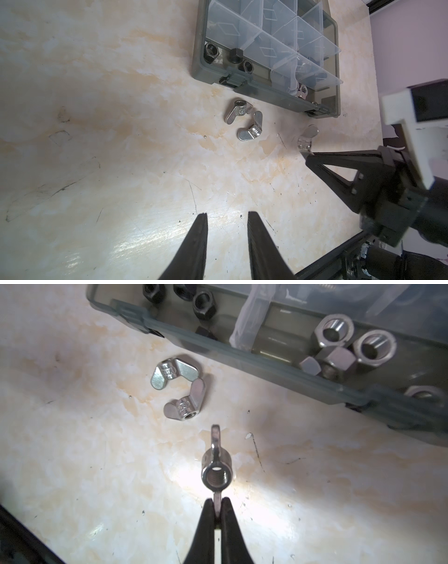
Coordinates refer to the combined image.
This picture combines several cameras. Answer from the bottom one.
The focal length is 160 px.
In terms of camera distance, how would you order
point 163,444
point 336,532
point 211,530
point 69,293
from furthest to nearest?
point 69,293, point 163,444, point 336,532, point 211,530

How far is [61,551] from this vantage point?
0.214 metres

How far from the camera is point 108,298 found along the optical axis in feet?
0.496

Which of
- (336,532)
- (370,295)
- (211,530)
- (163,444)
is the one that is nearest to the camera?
(211,530)

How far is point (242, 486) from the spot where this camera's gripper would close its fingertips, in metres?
0.056

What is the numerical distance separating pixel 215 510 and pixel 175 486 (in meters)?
0.095

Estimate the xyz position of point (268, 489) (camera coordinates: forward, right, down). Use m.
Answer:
(0.140, 0.044, 0.057)

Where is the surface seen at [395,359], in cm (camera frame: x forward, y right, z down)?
(11.5, 13.0, -4.1)

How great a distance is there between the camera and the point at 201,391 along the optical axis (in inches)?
5.67

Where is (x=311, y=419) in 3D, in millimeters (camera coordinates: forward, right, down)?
(132, 77, 0)

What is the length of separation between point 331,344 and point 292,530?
143 mm

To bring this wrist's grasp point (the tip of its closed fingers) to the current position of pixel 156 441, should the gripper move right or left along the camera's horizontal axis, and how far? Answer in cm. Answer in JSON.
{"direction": "left", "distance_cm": 7.1}

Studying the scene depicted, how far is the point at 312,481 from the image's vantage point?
13.1cm

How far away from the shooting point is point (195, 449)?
16.1cm

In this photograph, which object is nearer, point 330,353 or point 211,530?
point 211,530

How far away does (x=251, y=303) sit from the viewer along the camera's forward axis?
0.095 meters

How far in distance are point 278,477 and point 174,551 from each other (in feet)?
0.434

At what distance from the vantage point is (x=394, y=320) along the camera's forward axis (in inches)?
4.17

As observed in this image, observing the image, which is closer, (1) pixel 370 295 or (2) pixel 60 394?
(1) pixel 370 295

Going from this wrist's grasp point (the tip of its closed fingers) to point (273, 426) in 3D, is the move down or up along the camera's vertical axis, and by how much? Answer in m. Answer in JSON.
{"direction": "up", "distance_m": 0.046}

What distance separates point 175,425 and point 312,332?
14.6 cm

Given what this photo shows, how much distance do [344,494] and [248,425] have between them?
0.296ft

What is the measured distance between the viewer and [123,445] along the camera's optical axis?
0.615ft

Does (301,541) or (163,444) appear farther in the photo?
(163,444)

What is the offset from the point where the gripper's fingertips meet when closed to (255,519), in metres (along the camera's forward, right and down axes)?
(0.048, 0.032, 0.034)

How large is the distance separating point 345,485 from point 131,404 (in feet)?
0.727

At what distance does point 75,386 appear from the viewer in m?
0.212
